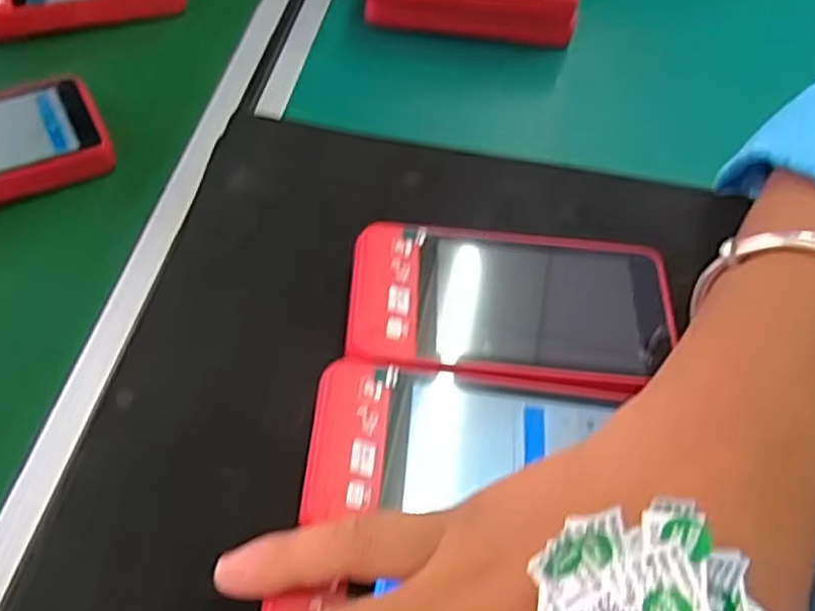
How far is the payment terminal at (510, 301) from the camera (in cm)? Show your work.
Edges: (349, 287), (676, 331)
Actual size ≈ 12.6 cm
Apparent size = √((676 - 349)² + (331 - 287)²) = 330 px
Focal length ≈ 730 px
Distance from the camera = focal length × actual size / apparent size = 730 × 12.6 / 330 = 27.9 cm
